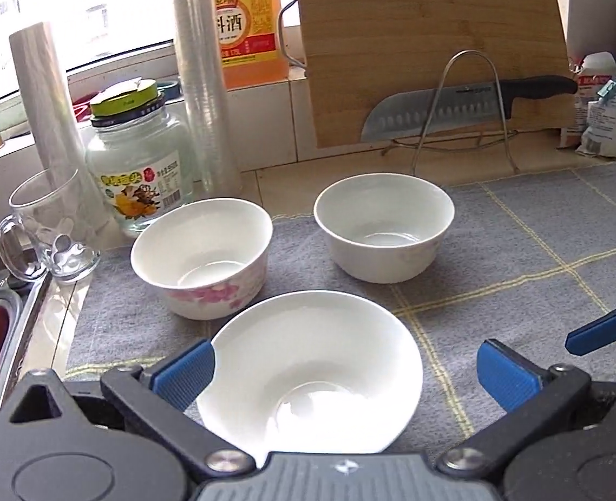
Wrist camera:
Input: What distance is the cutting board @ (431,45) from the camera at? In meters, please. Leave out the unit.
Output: 0.387
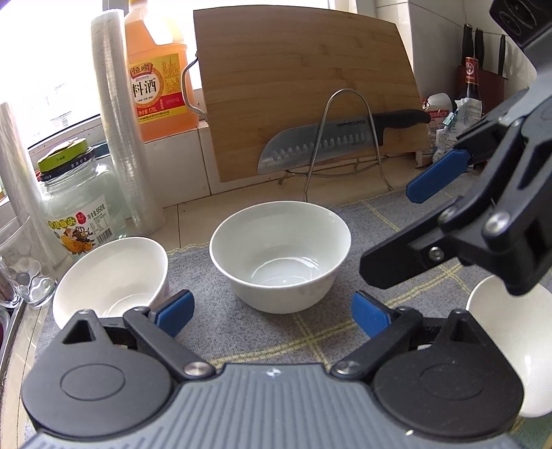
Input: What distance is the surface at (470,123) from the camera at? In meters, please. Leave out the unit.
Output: 0.357
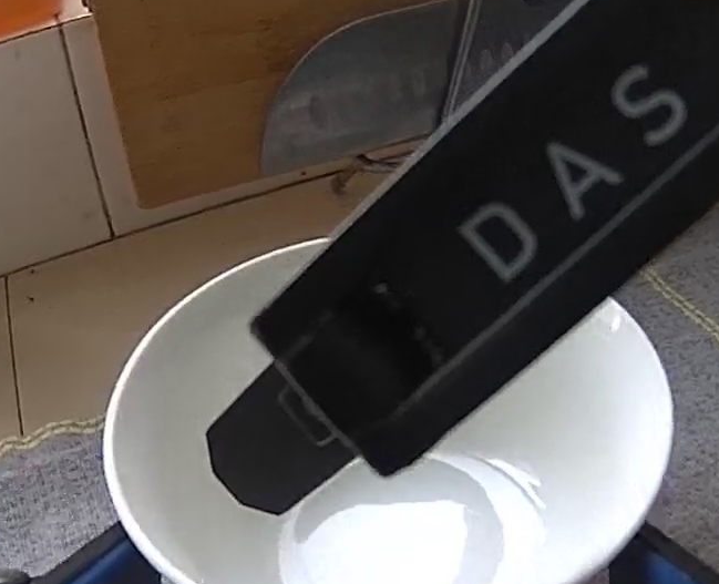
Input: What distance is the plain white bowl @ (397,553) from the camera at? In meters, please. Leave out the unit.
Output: 0.167
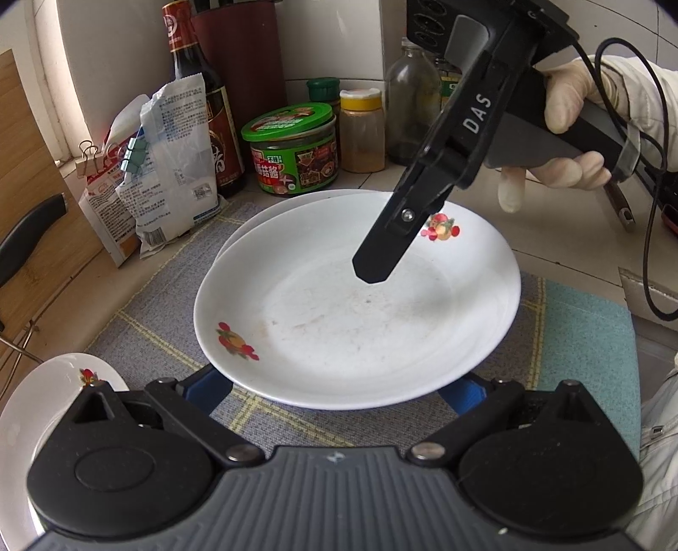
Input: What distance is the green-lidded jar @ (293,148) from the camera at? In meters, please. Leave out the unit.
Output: 0.289
